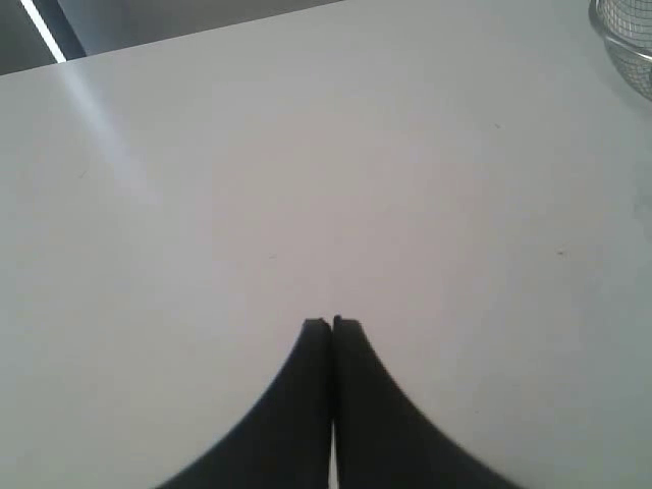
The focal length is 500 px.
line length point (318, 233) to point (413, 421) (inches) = 10.3
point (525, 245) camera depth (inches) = 11.7
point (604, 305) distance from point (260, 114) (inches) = 13.1
